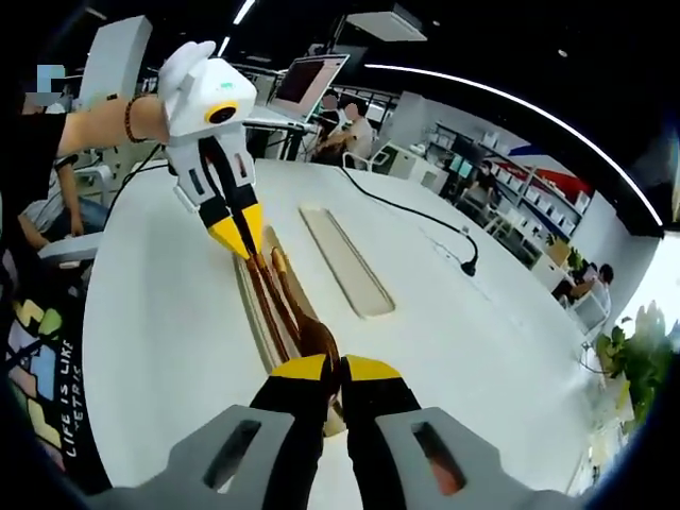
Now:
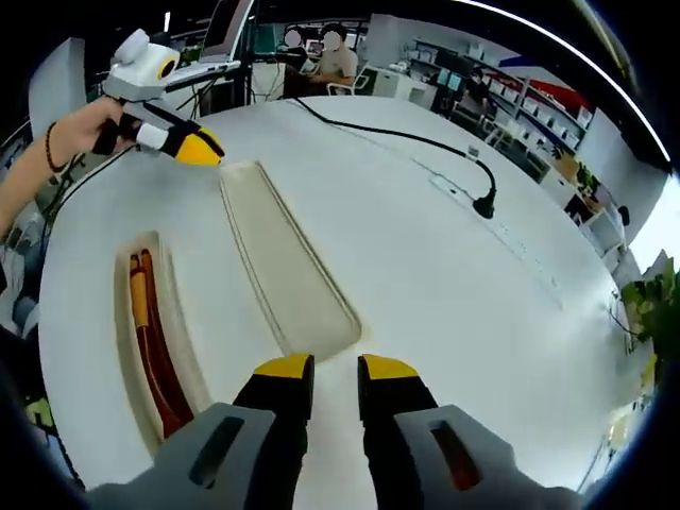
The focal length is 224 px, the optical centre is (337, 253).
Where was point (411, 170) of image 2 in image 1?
[421, 238]
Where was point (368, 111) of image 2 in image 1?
[390, 188]
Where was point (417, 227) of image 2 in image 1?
[422, 271]
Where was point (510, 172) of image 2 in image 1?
[497, 251]
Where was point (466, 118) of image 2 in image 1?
[472, 206]
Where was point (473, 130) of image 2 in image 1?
[474, 217]
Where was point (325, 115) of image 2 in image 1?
[362, 186]
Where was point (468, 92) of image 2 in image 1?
[477, 183]
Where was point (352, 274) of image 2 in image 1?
[386, 284]
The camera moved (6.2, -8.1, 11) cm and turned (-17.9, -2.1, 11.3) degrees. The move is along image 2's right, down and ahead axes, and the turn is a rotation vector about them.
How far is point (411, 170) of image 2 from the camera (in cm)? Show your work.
In image 1: (421, 238)
Lens distortion: too large to triangulate
Estimated depth ~ 30.9 cm
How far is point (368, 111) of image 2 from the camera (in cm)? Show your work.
In image 1: (390, 188)
Lens distortion: too large to triangulate
Estimated depth ~ 49.5 cm
